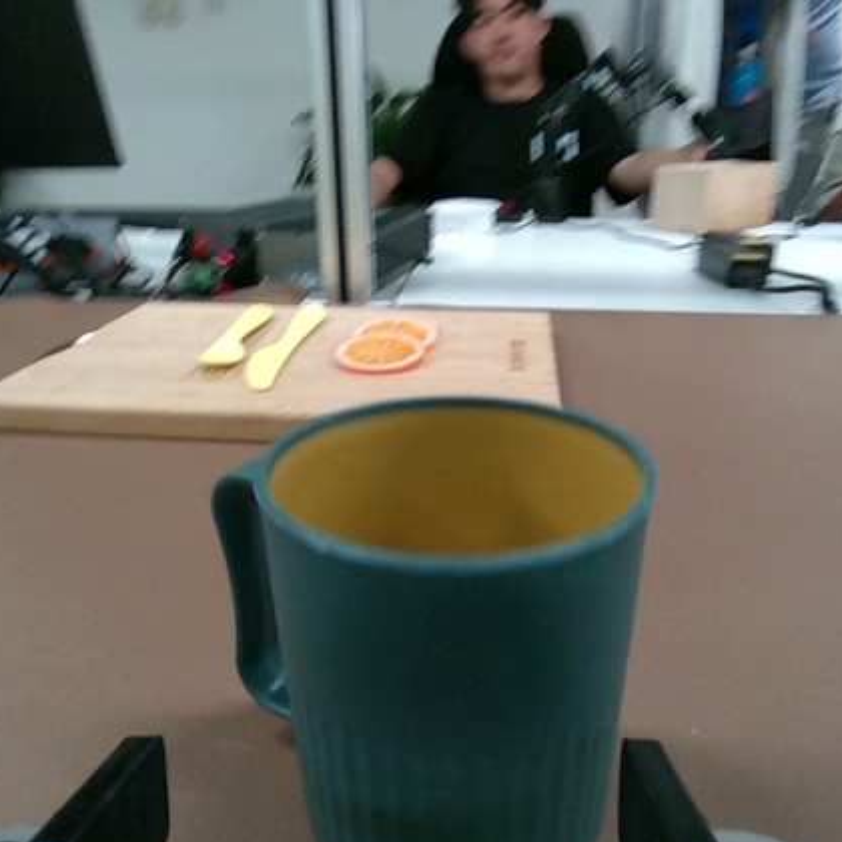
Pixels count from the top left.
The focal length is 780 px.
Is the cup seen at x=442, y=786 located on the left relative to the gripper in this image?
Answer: nope
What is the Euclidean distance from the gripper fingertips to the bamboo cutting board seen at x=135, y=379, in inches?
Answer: about 14.4 inches
